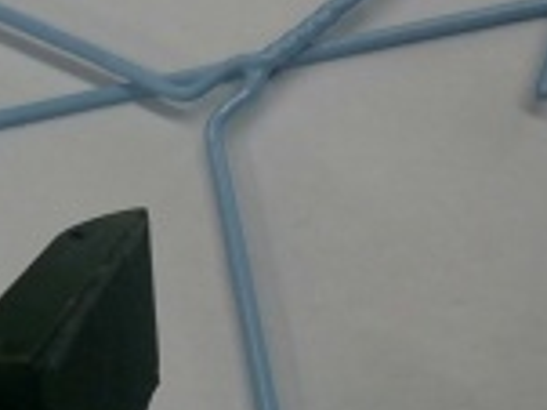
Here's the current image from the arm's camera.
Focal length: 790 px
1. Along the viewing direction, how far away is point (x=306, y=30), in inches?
Approx. 8 in.
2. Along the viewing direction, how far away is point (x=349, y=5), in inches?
Approx. 8 in.
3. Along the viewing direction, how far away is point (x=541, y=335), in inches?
Approx. 6 in.
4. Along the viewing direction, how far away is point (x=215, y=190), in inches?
Approx. 8 in.
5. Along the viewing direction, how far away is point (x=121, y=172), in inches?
Approx. 8 in.
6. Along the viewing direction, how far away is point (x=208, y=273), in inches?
Approx. 7 in.
